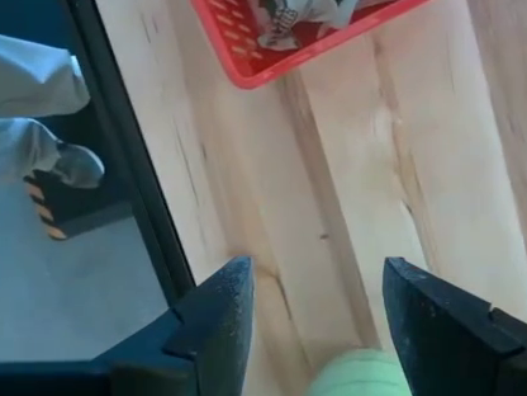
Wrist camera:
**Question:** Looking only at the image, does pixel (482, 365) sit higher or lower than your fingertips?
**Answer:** Lower

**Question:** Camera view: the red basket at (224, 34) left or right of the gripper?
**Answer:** Left

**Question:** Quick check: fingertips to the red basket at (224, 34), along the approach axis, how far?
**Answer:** 8.4 cm

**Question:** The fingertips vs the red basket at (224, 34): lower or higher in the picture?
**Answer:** Lower

